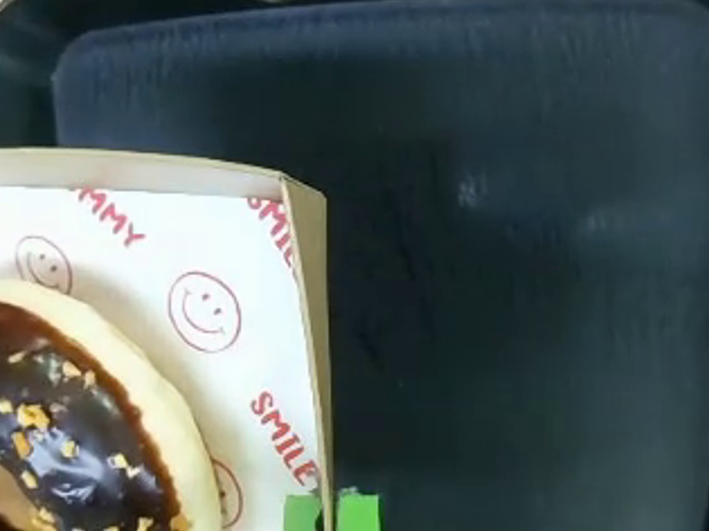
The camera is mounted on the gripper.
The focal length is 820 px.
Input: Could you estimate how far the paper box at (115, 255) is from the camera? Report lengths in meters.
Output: 0.155 meters
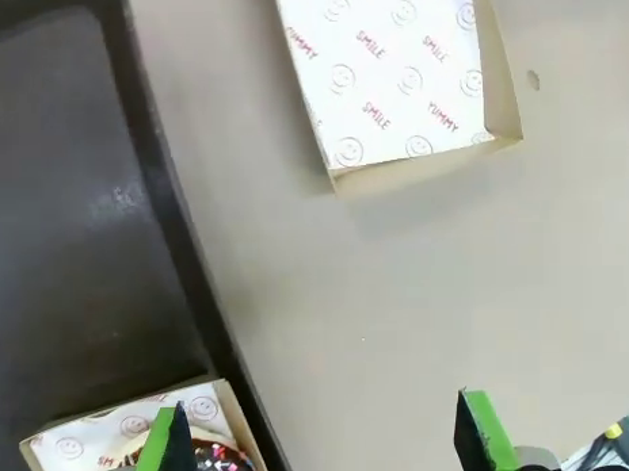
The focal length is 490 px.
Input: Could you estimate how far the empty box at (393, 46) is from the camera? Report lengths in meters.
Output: 0.282 meters
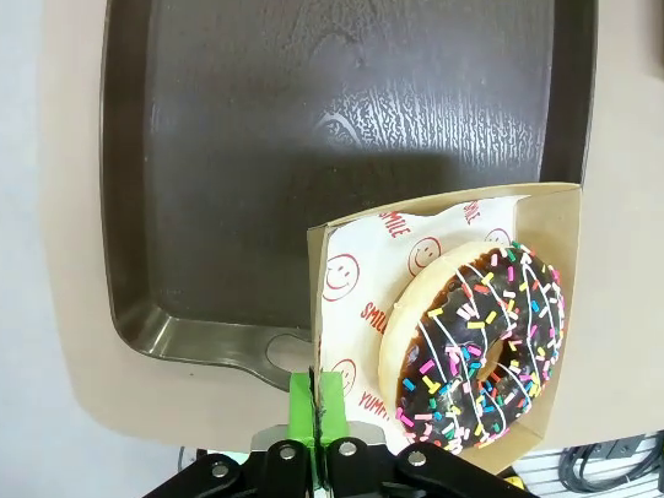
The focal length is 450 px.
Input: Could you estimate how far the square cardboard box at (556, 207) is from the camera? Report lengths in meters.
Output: 0.182 meters
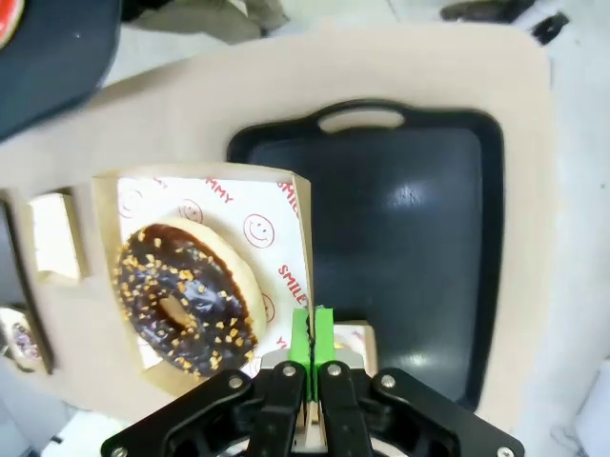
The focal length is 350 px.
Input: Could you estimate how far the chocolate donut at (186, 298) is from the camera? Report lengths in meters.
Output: 0.150 meters
